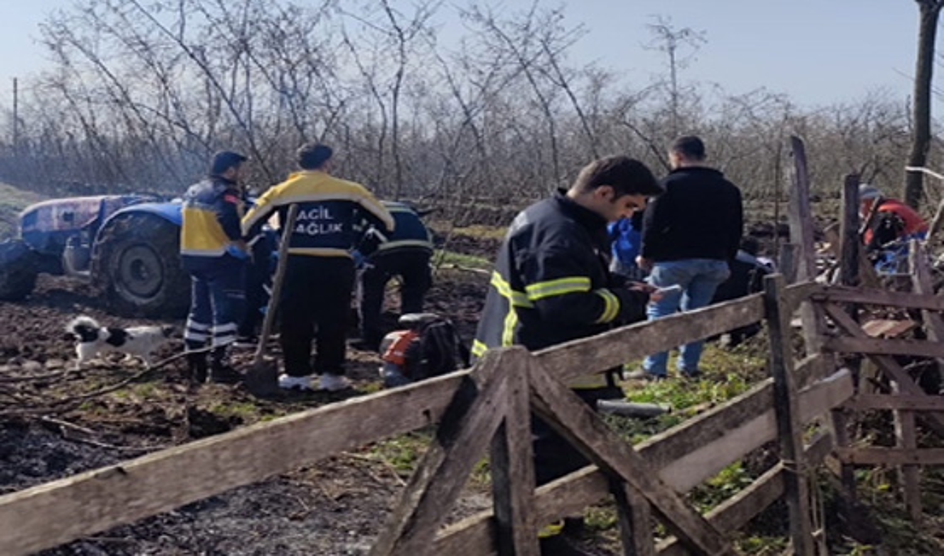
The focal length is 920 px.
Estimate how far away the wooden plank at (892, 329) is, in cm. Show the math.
Opposite edges: (861, 326), (914, 327)
Real size ≈ 30.4 cm
Size in the image = √((914 - 861)² + (327 - 326)²) = 53 px
Depth = focal length × real size / size in the image = 920 × 30.4 / 53 = 527.7 cm
